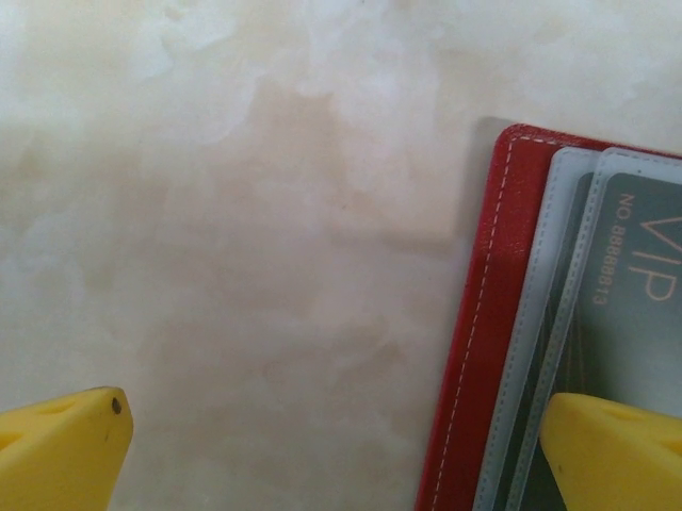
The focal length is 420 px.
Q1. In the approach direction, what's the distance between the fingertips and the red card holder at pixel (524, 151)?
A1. Around 1.2 in forward.

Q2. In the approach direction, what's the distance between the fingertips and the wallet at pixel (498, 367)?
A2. Around 0.3 in forward.

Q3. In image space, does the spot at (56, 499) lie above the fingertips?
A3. No.

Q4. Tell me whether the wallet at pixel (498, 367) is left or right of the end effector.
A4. Right, judging by the image.

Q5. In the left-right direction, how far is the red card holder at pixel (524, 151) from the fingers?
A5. 1.7 in right to line up with the red card holder at pixel (524, 151).

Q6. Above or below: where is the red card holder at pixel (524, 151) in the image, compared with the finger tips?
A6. In the image, the red card holder at pixel (524, 151) is above the finger tips.

